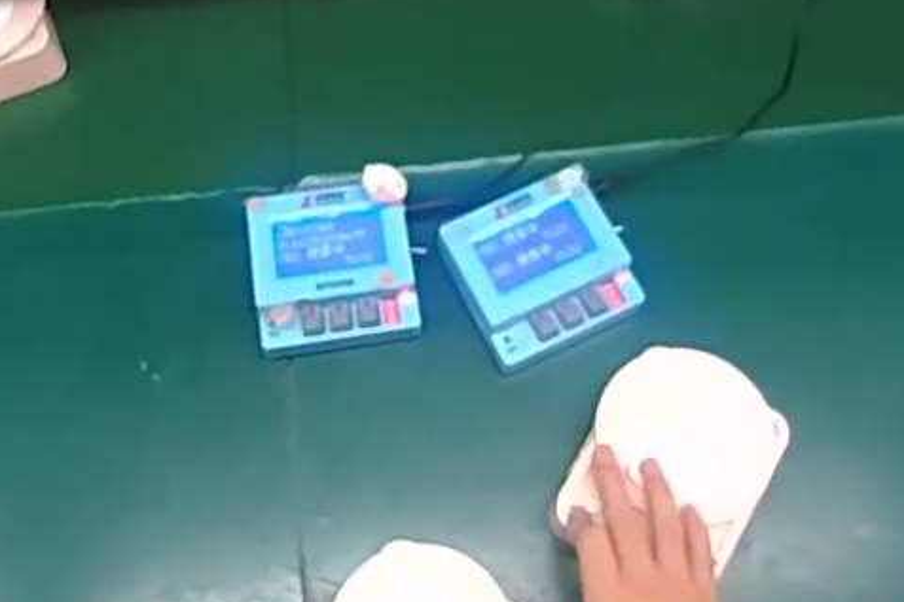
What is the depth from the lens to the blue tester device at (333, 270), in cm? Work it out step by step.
Opposite edges: (251, 279), (411, 253)
Real span across the line of sight ≈ 10.5 cm
Span in the image = √((411 − 251)² + (279 − 253)²) = 162 px
Focal length ≈ 1050 px
Depth = focal length × real span / span in the image = 1050 × 10.5 / 162 = 68.1 cm
